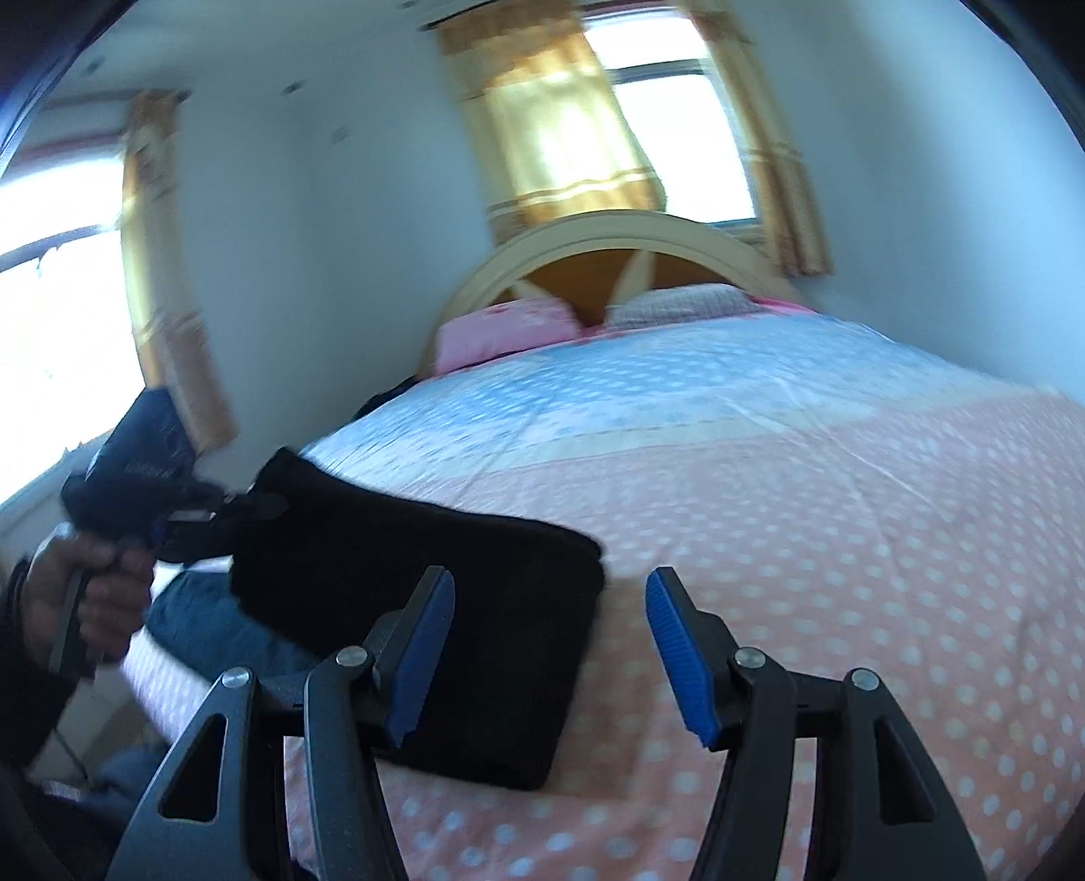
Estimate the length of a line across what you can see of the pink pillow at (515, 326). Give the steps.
Physical span ~ 55.7 cm
Opposite edges: (436, 348), (573, 312)
Span in the image = sqrt((573 - 436)**2 + (348 - 312)**2) = 142 px
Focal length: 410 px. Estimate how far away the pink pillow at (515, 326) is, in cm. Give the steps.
Depth = focal length * physical span / span in the image = 410 * 55.7 / 142 = 160.8 cm
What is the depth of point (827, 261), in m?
1.41
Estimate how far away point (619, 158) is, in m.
1.48
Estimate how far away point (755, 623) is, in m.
0.19
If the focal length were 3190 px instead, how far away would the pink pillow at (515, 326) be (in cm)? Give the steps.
Depth = focal length * physical span / span in the image = 3190 * 55.7 / 142 = 1251.3 cm
